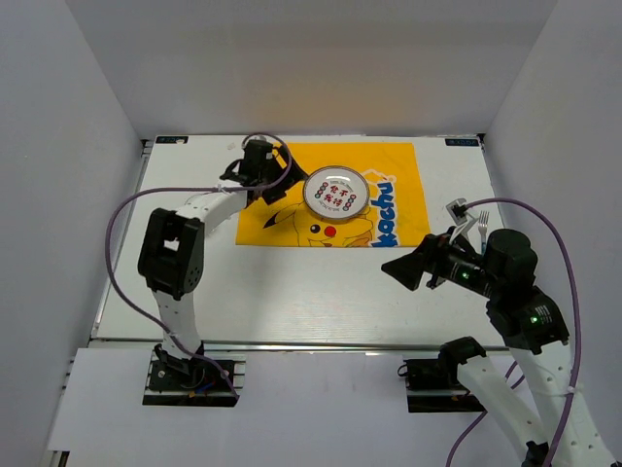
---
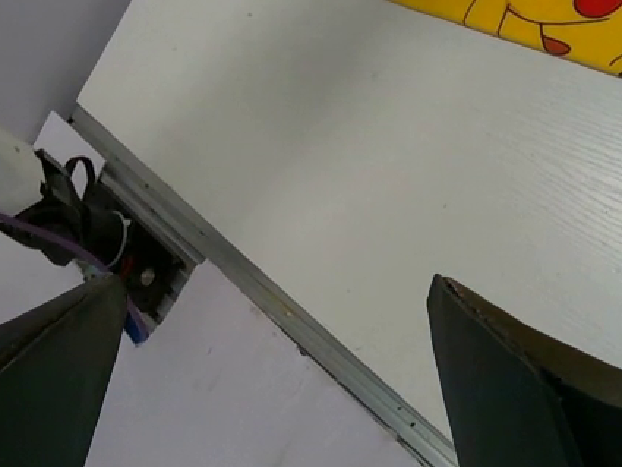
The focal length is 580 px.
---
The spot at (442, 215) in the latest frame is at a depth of 43.6cm.
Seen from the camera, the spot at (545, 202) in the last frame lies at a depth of 39.3cm.
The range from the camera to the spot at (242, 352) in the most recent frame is 51.4cm.
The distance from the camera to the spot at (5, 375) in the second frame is 8.8cm.
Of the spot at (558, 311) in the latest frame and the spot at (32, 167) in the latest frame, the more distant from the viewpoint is the spot at (32, 167) in the latest frame.
